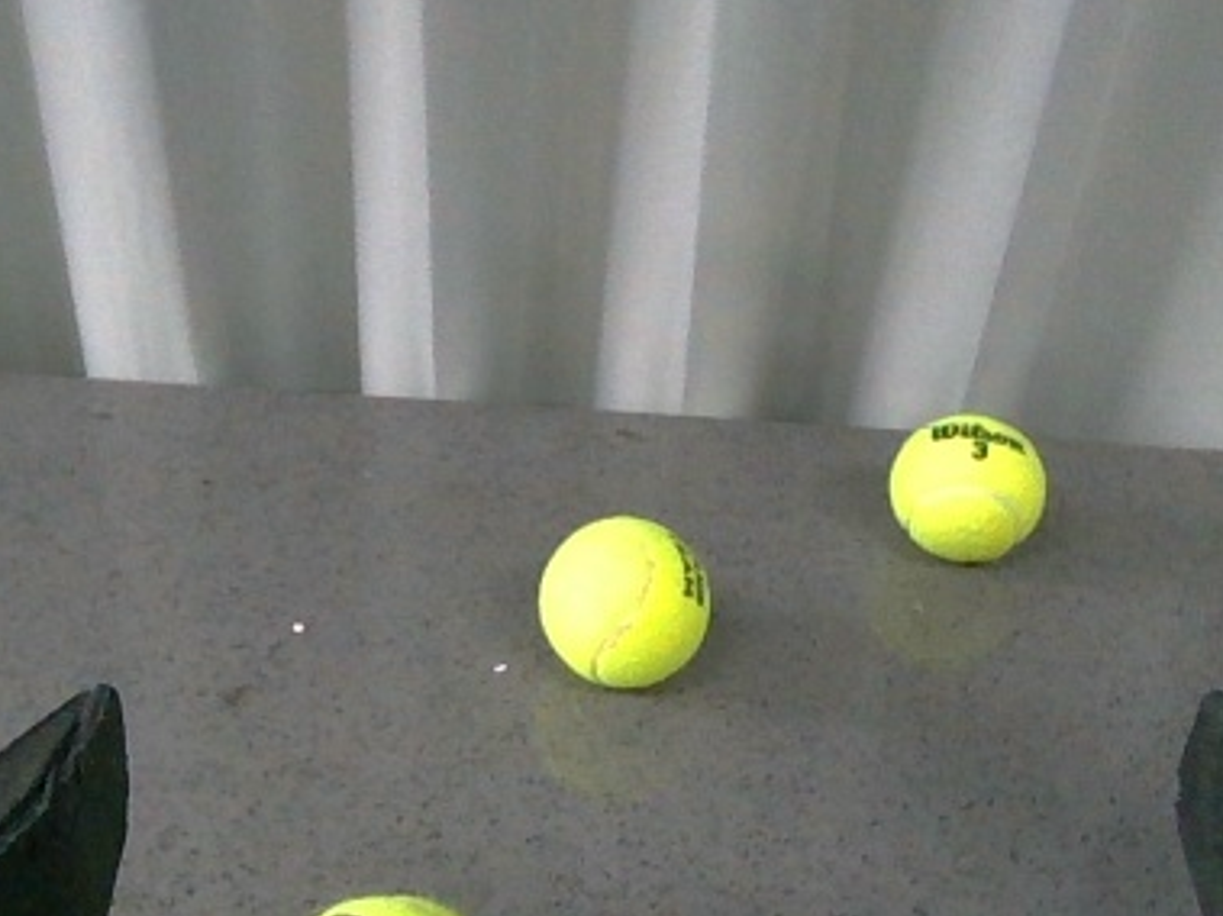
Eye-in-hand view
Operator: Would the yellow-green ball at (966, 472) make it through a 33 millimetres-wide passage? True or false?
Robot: false
